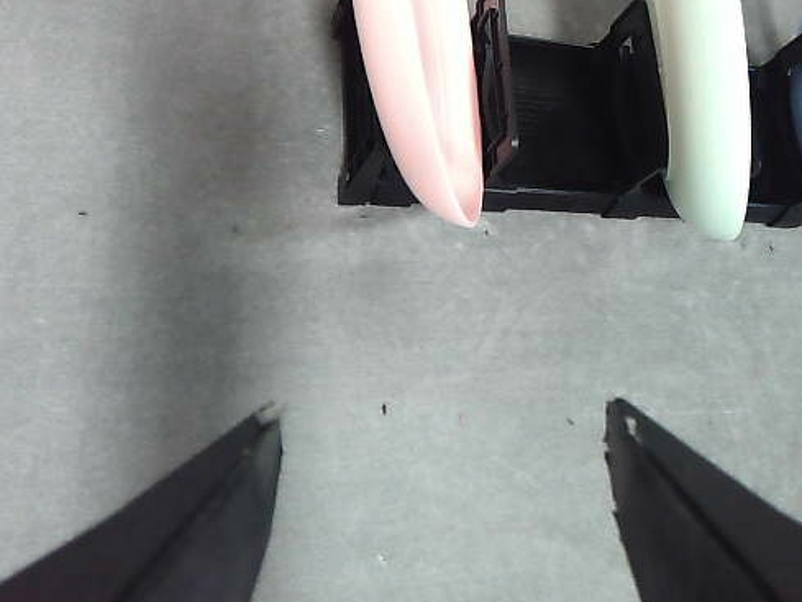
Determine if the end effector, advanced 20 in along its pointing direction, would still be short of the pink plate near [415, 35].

no

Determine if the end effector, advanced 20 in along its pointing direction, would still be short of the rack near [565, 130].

no

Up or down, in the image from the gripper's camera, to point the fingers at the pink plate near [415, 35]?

up

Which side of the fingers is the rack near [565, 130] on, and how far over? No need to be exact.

right: 3 in

